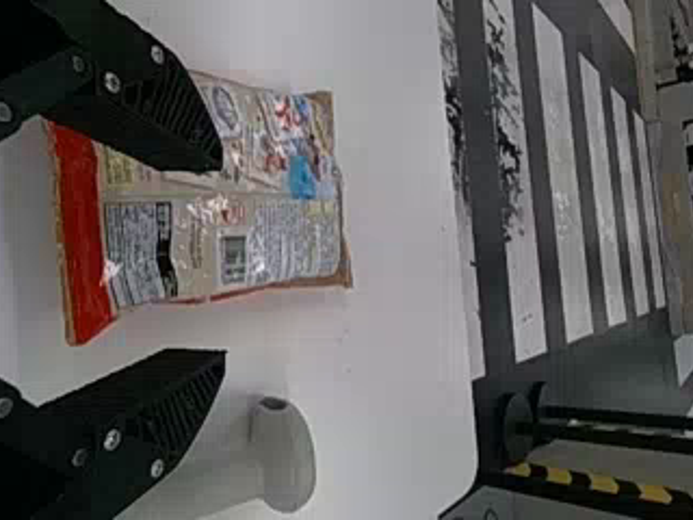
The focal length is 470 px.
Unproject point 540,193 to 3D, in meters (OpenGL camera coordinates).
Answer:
(1.168, 0.398, -2.745)

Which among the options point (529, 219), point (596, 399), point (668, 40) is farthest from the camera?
point (668, 40)

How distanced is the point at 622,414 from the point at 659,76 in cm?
504.2

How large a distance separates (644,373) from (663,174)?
2.863 metres

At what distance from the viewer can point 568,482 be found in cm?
196.9

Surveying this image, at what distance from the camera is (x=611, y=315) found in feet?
11.658

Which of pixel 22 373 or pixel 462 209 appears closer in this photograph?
pixel 22 373

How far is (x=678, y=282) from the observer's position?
17.778 feet

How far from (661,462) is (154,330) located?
2507 mm

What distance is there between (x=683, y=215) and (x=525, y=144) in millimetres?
4899

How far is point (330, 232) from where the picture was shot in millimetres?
374

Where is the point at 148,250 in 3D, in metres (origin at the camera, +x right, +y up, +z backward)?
(-0.113, 0.006, -0.278)

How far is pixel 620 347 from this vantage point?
3636mm

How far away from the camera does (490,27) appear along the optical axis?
247.2 cm

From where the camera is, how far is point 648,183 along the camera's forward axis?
199.45 inches

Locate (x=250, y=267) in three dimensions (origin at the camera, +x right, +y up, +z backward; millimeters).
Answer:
(-64, -5, -320)

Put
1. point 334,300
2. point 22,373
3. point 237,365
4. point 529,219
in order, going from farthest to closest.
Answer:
point 529,219, point 334,300, point 237,365, point 22,373

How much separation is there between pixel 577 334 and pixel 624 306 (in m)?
1.272

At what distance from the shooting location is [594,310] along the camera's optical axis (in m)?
3.271

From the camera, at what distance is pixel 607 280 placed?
3.548 meters

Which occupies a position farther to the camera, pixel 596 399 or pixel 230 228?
pixel 596 399

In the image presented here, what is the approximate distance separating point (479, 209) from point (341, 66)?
1817mm

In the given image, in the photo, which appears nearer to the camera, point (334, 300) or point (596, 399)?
point (334, 300)
